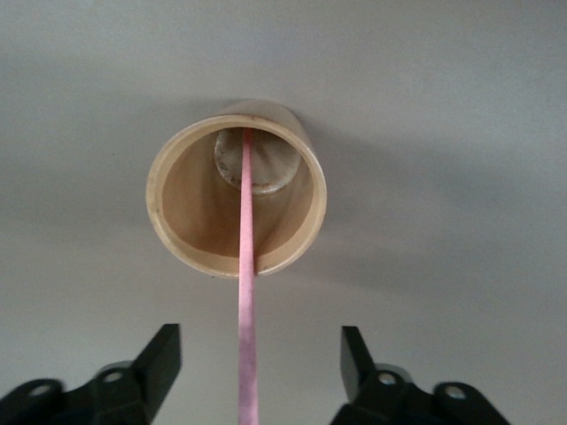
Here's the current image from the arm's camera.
> left or right of the jaws: the tan-brown cup
Left.
> After a 23 millimeters push forward along its pointing axis, is the end effector still shy of the tan-brown cup? Answer yes or no.
Yes.
> Need the vertical delta between the gripper's pointing axis and the tan-brown cup in tool coordinates.
Up by 59 millimeters.
